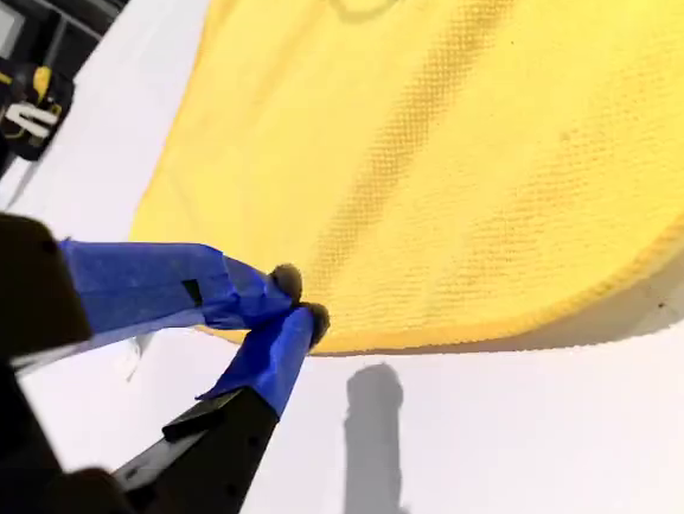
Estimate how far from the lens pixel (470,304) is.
14.8 cm
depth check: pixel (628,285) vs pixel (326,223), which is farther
pixel (326,223)
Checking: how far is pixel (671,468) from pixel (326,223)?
13.1 cm
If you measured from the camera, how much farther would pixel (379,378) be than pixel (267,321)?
4.5 cm
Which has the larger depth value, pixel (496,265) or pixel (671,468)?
pixel (496,265)
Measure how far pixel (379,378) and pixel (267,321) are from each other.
5.8 cm
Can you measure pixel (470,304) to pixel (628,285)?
4.0 cm
